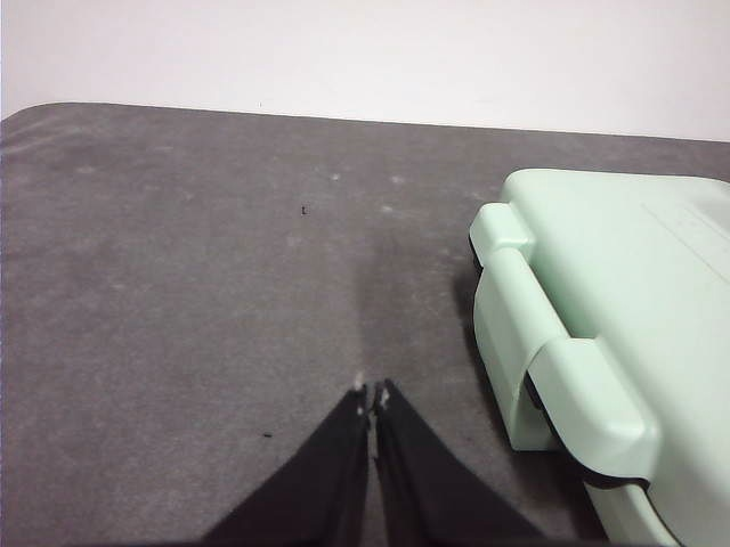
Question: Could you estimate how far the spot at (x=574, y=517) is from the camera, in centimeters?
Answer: It's roughly 23.0 centimeters from the lens.

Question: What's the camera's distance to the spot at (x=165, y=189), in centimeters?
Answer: I'd say 46.7 centimeters.

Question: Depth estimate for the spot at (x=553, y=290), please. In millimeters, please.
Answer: 245 millimeters or so.

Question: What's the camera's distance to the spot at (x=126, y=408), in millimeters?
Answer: 262 millimeters or so.

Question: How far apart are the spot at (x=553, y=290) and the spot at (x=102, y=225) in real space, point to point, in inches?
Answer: Straight line: 13.4 inches.

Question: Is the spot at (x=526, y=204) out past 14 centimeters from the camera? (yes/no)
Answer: Yes

